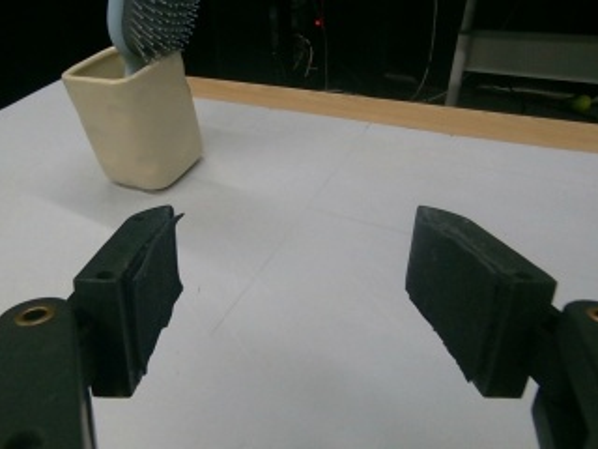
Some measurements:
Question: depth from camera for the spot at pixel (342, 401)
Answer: 21.0 centimetres

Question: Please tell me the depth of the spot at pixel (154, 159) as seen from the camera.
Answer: 33.6 centimetres

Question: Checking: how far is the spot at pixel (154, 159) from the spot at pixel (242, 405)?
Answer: 21.6 centimetres

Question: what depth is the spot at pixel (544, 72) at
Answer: 145.0 centimetres

